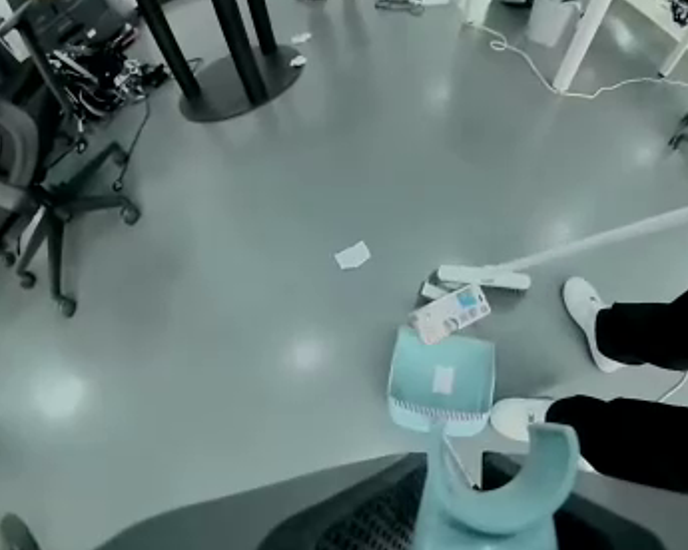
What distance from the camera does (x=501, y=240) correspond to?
794 mm

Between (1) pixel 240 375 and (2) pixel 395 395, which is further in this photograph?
(1) pixel 240 375

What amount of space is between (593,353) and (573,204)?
0.52m

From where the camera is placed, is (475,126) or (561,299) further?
(475,126)

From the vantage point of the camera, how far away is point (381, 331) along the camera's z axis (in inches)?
29.83

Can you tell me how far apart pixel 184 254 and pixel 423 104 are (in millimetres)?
975

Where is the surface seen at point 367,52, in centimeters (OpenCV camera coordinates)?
(4.1, -103.6, 129.8)

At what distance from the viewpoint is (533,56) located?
3.878 ft

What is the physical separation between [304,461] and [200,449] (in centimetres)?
28.8

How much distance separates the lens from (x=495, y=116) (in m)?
1.01

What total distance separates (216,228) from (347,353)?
1.913ft

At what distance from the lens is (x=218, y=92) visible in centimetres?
132.7

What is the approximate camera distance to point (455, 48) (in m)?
1.25

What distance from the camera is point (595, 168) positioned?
2.773ft

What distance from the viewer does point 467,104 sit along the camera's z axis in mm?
1053

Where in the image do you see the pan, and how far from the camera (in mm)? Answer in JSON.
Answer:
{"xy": [441, 387], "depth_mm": 668}

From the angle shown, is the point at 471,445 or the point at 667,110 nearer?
the point at 471,445

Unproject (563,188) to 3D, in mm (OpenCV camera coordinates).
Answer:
(715, -326, 831)
